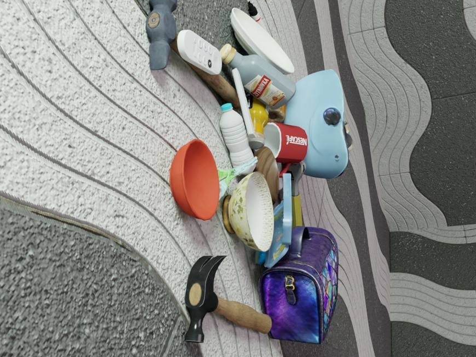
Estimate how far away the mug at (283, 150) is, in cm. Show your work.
Edges: (284, 123), (284, 172)
Real span ≈ 10.4 cm
Span in pixels = 172 - 123 = 49 px
Focal length ≈ 500 px
Distance = focal length × real span / span in pixels = 500 × 10.4 / 49 = 106.1 cm
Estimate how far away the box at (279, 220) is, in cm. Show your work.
Edges: (290, 173), (272, 267)
Real span ≈ 19.1 cm
Span in pixels = √((290 - 272)² + (267 - 173)²) = 96 px
Distance = focal length × real span / span in pixels = 500 × 19.1 / 96 = 99.5 cm
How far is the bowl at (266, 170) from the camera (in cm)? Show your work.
Edges: (256, 150), (278, 202)
Real span ≈ 11.0 cm
Span in pixels = √((278 - 256)² + (202 - 150)²) = 56 px
Distance = focal length × real span / span in pixels = 500 × 11.0 / 56 = 98.2 cm
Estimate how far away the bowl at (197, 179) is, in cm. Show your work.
Edges: (196, 139), (196, 218)
Real span ≈ 11.8 cm
Span in pixels = 218 - 139 = 79 px
Distance = focal length × real span / span in pixels = 500 × 11.8 / 79 = 74.7 cm
